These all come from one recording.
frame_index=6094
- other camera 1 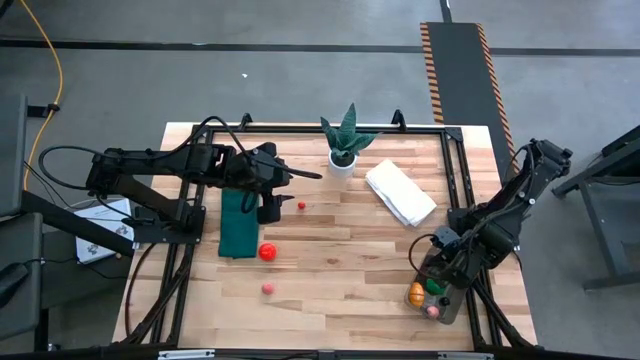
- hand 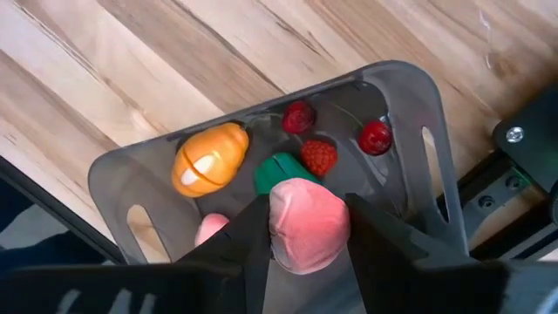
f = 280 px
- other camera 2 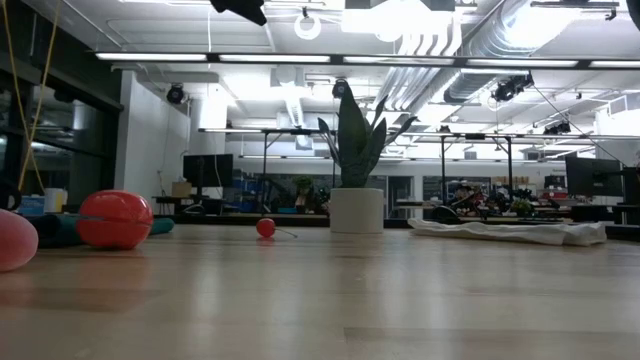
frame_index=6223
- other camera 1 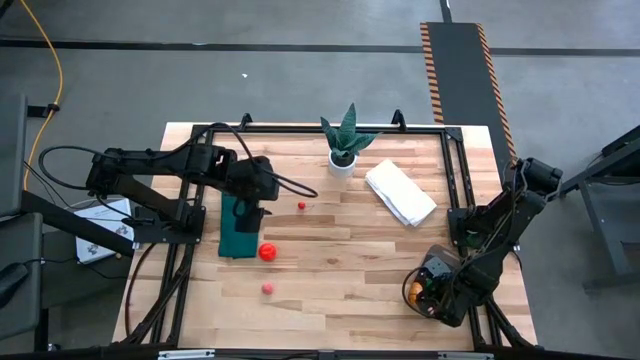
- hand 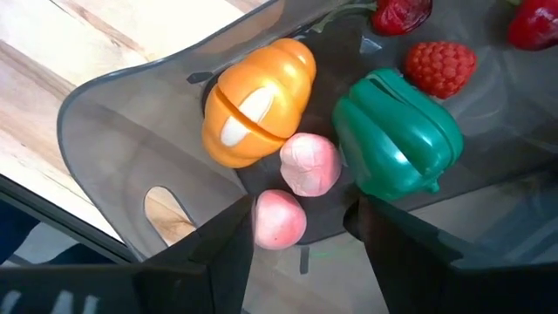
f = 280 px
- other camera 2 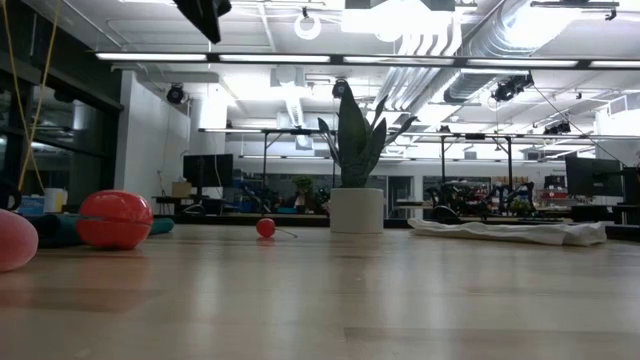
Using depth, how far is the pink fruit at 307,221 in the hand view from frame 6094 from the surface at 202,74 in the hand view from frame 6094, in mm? 167 mm
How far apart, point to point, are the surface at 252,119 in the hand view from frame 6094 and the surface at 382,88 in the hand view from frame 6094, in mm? 98 mm
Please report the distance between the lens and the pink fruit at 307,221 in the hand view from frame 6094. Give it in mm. 90 mm
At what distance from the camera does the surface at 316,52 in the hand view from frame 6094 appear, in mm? 201 mm
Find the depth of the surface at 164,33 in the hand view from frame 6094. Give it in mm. 210 mm
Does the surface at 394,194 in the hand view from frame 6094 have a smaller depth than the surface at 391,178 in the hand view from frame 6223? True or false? false
